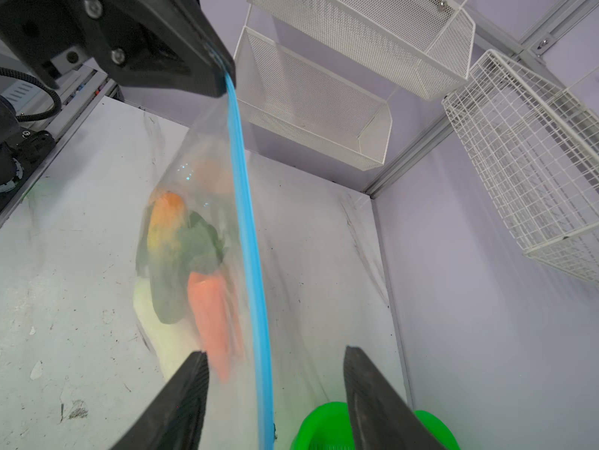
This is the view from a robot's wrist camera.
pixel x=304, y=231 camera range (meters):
0.580
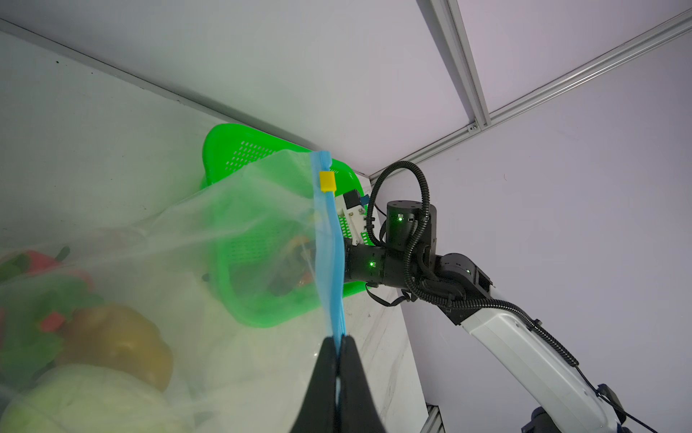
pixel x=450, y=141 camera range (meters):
0.766
